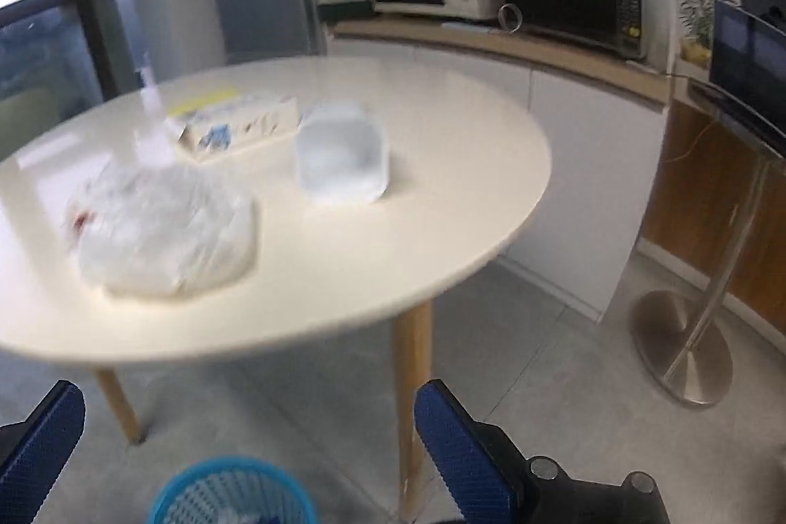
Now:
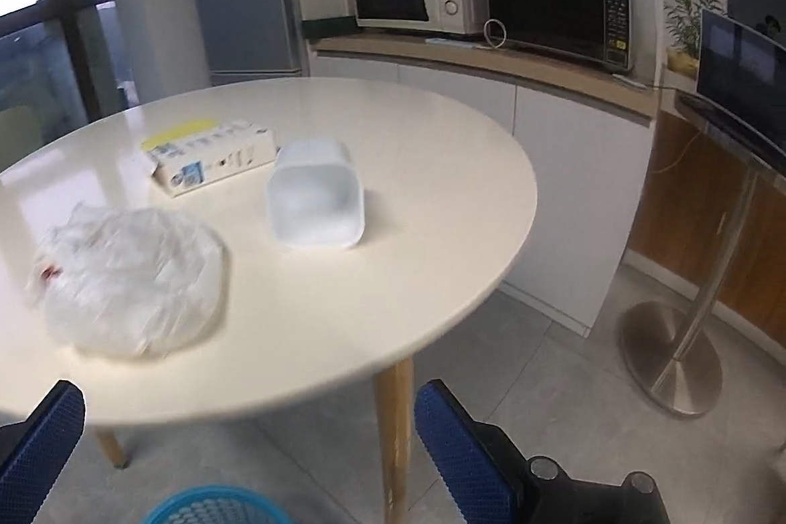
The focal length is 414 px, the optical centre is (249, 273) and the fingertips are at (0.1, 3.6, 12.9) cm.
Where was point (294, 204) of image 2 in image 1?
[319, 162]
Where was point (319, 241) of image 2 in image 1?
[344, 194]
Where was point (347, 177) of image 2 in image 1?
[371, 135]
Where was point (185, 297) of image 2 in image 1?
[218, 240]
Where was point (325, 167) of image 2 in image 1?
[350, 124]
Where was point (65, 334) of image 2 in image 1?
[101, 273]
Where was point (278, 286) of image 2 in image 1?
[305, 233]
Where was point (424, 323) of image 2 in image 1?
[443, 268]
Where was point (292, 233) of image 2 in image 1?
[318, 186]
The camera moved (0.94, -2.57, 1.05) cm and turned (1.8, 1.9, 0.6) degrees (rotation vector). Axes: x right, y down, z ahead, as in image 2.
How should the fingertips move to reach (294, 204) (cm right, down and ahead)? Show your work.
Same point in image 1: (319, 162)
Lens distortion: too large to triangulate
Depth by eye ≈ 26.5 cm
Right of the camera = (x - centre x) * depth / focal length = (294 - 249) * 26.5 / 414 = 2.9 cm
Down from the camera = (y - centre y) * depth / focal length = (204 - 273) * 26.5 / 414 = -4.4 cm
From the fingertips = (right, down, depth) - fingertips = (2.9, -4.4, 26.5) - (0.1, 3.6, 12.9) = (2.8, -8.0, 13.6) cm
Between the fingers? no
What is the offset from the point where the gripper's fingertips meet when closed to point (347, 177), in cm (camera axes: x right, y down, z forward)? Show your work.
Same point in image 1: (371, 135)
Lens distortion: too large to triangulate
Depth by eye ≈ 24.5 cm
Right of the camera ≈ 6.0 cm
Down from the camera ≈ -5.9 cm
From the fingertips = (right, down, depth) - fingertips = (6.0, -5.9, 24.5) - (0.1, 3.6, 12.9) = (5.9, -9.5, 11.6) cm
Between the fingers? no
